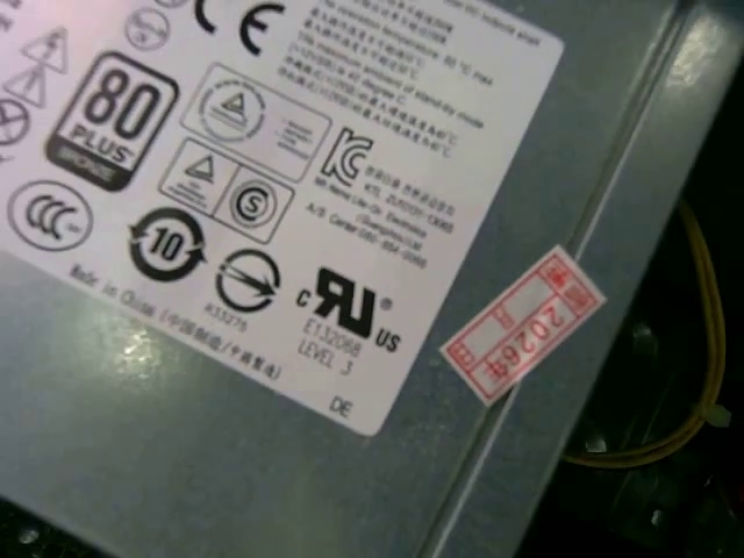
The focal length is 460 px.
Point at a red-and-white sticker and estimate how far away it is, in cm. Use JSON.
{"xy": [523, 326], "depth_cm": 4.3}
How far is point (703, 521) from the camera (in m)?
0.185
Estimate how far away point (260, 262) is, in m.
0.042
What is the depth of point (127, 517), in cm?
4.0
